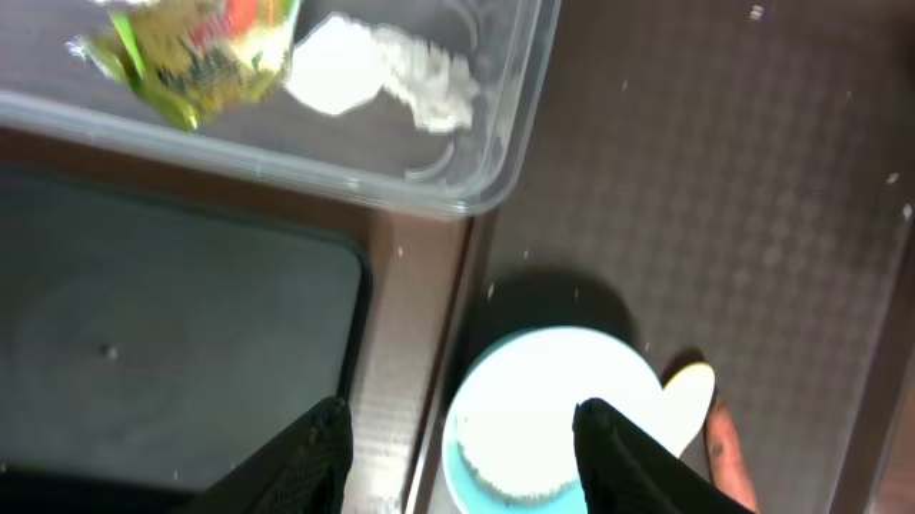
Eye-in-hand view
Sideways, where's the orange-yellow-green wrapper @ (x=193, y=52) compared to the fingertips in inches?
left 4.5
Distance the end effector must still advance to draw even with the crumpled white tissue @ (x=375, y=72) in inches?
6.9
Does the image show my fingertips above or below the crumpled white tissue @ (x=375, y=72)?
below
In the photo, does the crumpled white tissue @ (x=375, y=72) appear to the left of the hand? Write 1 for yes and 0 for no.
1
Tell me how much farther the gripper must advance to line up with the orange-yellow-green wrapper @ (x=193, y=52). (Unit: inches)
5.7
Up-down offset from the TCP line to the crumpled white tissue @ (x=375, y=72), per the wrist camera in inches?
up 2.1
